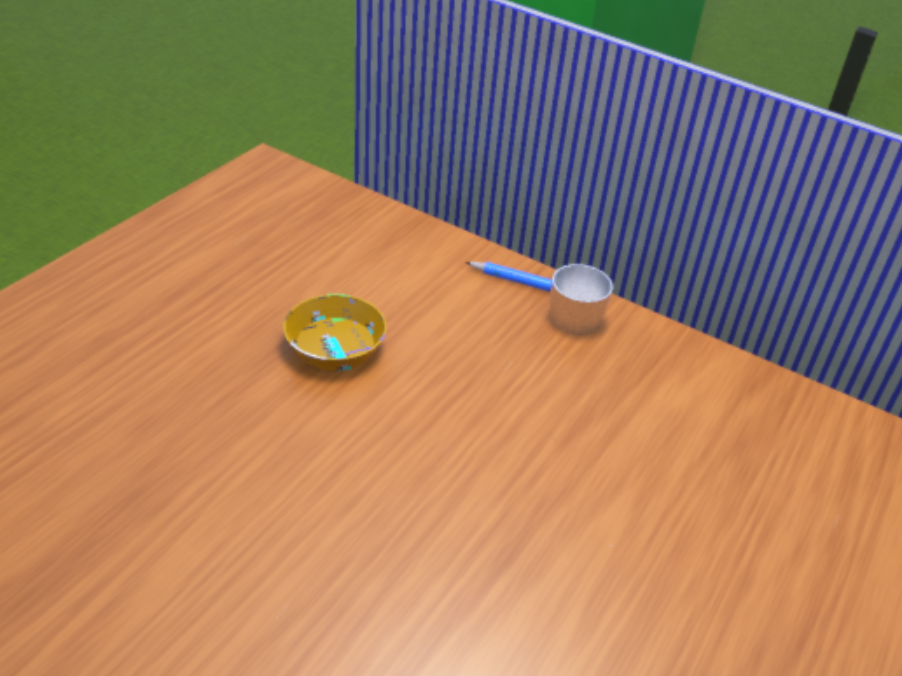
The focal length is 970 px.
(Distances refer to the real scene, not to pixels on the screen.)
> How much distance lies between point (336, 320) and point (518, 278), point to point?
230 mm.
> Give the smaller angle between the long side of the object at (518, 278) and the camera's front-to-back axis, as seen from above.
74 degrees.
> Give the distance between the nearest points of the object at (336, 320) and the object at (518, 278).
161 mm.
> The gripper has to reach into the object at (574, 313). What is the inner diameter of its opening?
67 mm.
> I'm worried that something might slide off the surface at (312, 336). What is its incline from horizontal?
1 degree.
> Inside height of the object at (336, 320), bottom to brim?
24 mm.
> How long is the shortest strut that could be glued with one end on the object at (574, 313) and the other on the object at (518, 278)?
7 mm.
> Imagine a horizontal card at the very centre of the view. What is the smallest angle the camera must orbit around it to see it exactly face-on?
49 degrees.
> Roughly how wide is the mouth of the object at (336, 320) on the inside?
105 mm.
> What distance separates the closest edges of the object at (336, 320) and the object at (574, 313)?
195 mm.
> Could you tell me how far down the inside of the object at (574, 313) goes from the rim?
49 mm.
